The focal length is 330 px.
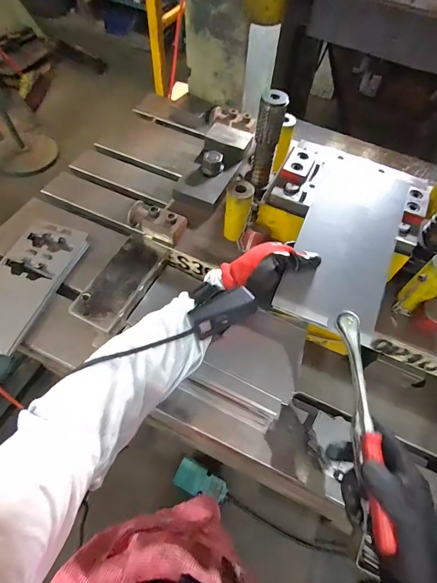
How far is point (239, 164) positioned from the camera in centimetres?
62.1

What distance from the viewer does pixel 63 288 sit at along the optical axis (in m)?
0.645

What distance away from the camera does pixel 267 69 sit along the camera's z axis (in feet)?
3.380

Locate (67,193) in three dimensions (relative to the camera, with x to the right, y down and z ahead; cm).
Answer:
(-39.4, -25.8, 87.9)

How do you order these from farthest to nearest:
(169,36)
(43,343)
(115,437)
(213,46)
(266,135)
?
(169,36), (213,46), (43,343), (266,135), (115,437)

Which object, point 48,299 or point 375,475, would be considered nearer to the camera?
point 375,475

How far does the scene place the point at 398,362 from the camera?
51.2 centimetres

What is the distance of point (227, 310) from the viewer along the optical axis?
33.7 cm

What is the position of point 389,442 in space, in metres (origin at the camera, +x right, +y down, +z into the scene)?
(0.164, 0.145, 0.306)

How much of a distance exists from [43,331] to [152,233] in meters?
0.285

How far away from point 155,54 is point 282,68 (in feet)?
3.230

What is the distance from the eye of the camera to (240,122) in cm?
67.9

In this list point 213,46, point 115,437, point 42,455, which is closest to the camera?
point 42,455

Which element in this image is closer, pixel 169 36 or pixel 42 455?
pixel 42 455

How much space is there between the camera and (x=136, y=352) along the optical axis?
1.083ft

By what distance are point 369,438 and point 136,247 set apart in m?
0.422

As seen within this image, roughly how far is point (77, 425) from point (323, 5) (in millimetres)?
444

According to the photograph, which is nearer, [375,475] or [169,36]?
[375,475]

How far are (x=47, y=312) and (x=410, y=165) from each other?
132.7cm

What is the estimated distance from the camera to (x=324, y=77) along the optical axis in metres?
2.053

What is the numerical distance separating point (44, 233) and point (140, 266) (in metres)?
0.294

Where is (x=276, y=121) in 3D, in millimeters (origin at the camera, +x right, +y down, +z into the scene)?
(85, -247, 477)

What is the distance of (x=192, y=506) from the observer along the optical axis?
2.376ft
